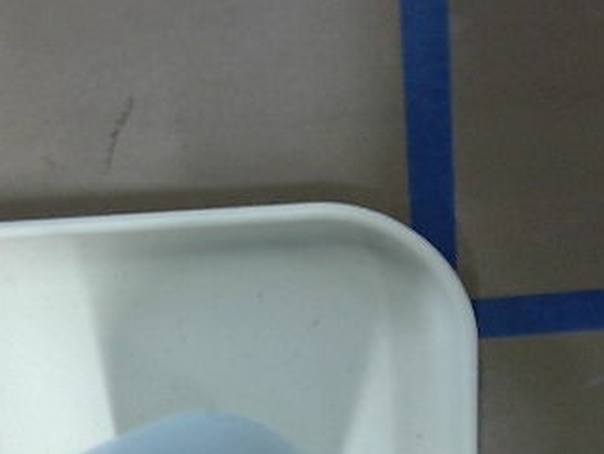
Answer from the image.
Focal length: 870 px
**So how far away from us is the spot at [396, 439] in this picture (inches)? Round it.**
It's about 8in away.

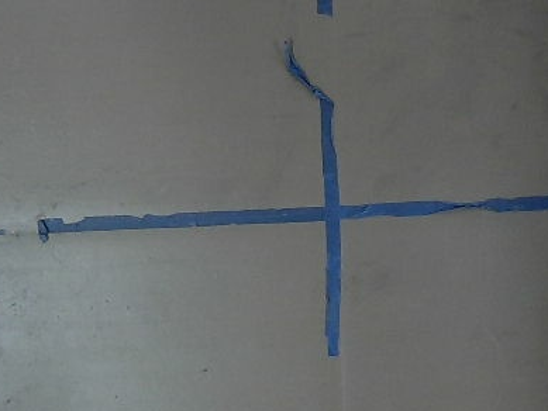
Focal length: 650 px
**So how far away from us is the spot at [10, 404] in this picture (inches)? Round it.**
It's about 18in away.

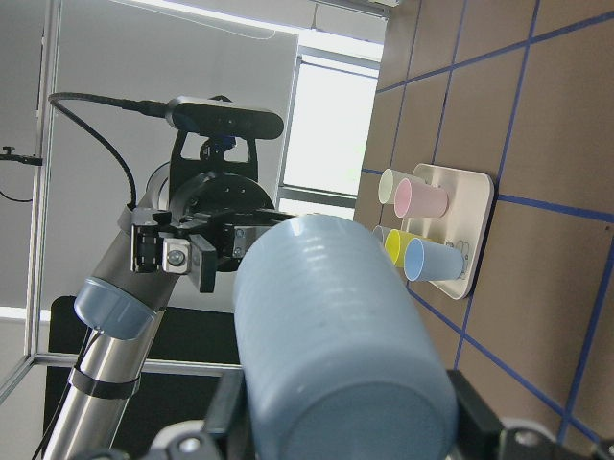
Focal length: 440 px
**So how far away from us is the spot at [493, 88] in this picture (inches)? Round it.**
It's about 30in away.

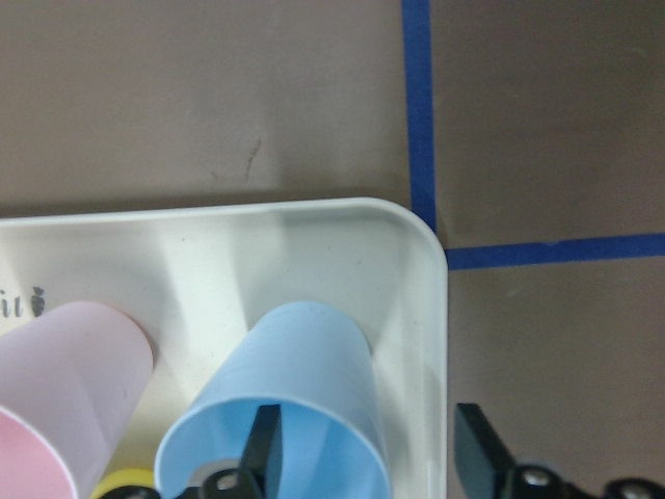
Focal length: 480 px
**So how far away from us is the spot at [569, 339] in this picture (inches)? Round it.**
It's about 9in away.

